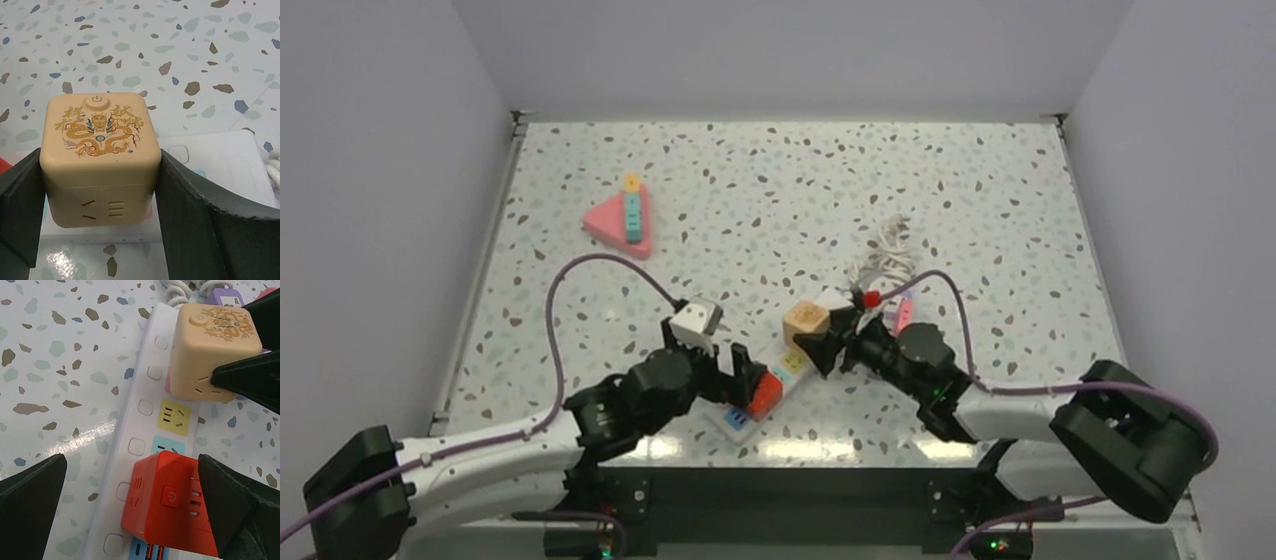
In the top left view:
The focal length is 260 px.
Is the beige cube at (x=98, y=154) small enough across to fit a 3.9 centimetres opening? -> No
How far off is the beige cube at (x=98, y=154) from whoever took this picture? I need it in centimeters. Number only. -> 11.7
